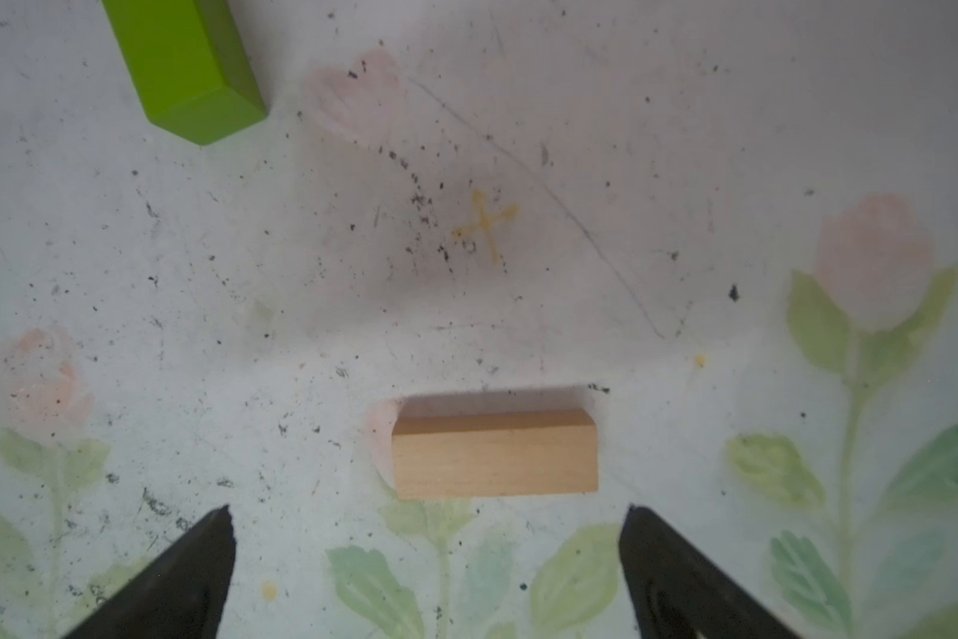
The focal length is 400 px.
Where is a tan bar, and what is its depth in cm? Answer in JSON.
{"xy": [493, 453], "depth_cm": 14.8}
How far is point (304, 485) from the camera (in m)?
0.168
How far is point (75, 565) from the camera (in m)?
0.179
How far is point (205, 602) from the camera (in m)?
0.081
